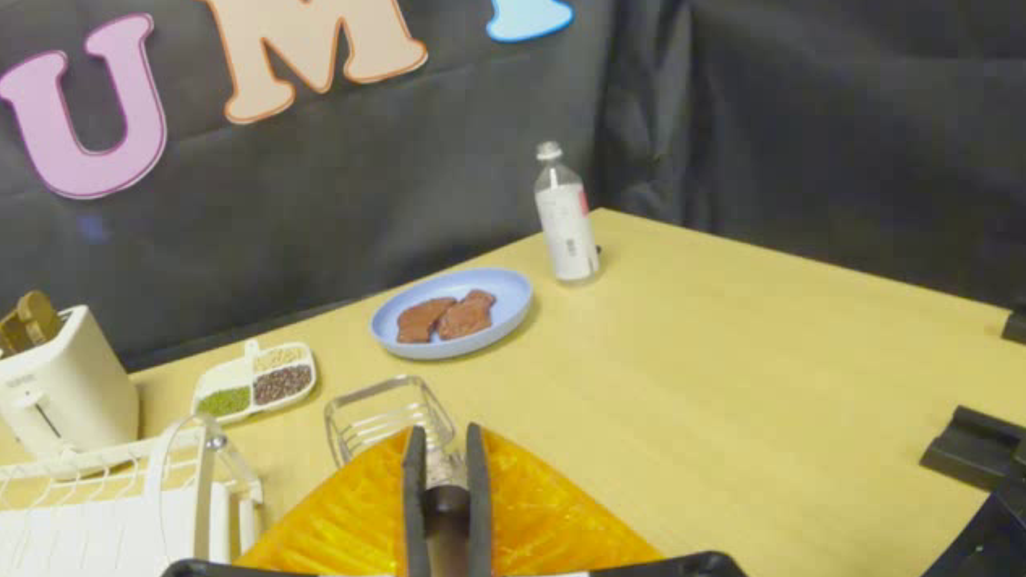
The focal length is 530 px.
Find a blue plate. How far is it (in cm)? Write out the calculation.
Location: (493, 281)
Endpoints: (377, 340), (531, 289)
Apparent size = sqrt((531 - 377)**2 + (340 - 289)**2) = 162 px
True size ~ 20.7 cm
Depth = focal length * true size / apparent size = 530 * 20.7 / 162 = 67.7 cm
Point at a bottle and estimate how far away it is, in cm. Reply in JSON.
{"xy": [558, 187], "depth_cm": 64.4}
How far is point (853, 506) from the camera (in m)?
0.20
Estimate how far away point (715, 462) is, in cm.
30.3
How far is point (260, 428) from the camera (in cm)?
50.4
